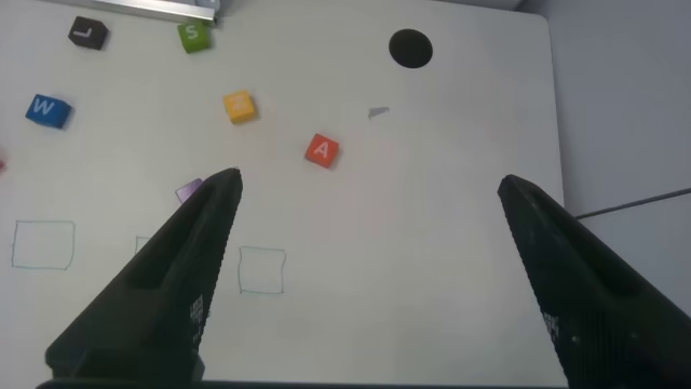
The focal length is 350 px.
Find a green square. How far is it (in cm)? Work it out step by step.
Location: (192, 30)
Endpoints: (190, 24), (197, 50)
Size in the image = sqrt((197 - 190)^2 + (50 - 24)^2) = 27 px
Actual size: about 3.1 cm
Depth = focal length * actual size / size in the image = 350 * 3.1 / 27 = 40.2 cm
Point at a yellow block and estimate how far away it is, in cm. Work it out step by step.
Location: (239, 104)
Endpoints: (235, 92), (244, 121)
Size in the image = sqrt((244 - 235)^2 + (121 - 92)^2) = 30 px
Actual size: about 3.5 cm
Depth = focal length * actual size / size in the image = 350 * 3.5 / 30 = 40.8 cm
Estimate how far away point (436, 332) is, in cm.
38.7
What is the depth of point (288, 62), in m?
0.440
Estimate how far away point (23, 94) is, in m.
0.397
